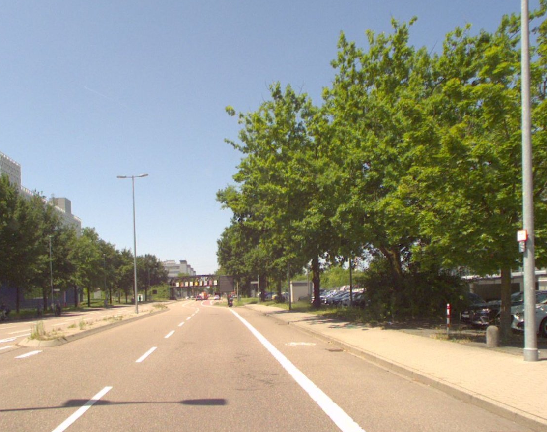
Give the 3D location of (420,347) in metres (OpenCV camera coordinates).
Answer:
(3.54, 3.19, 11.92)

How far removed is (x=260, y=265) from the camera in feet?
173

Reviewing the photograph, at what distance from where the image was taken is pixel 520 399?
640 centimetres

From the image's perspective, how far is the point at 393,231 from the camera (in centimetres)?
1517

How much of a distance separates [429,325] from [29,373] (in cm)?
1530

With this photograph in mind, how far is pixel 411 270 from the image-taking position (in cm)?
2255

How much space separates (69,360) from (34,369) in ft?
5.01

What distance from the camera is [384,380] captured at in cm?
839

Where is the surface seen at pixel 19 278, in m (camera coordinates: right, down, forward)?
(-30.15, 7.12, 52.48)

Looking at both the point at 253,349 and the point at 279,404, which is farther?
the point at 253,349

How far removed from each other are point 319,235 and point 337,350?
34.1 ft

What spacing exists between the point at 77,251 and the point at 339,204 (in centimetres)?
5669

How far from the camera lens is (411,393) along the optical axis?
7.24 meters

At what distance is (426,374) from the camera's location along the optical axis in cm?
835

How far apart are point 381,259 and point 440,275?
256 centimetres

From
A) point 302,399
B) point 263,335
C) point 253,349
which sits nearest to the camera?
point 302,399

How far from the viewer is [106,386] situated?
7346 mm

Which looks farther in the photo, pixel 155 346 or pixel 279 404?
pixel 155 346

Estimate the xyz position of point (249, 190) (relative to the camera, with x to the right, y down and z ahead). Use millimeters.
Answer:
(-1114, -1034, 20873)

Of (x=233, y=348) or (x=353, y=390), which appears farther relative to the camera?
(x=233, y=348)

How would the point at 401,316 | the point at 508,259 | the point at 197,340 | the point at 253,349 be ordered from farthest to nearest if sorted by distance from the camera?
the point at 401,316 > the point at 197,340 > the point at 253,349 > the point at 508,259

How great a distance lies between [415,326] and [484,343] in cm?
656

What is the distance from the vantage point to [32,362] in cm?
1005
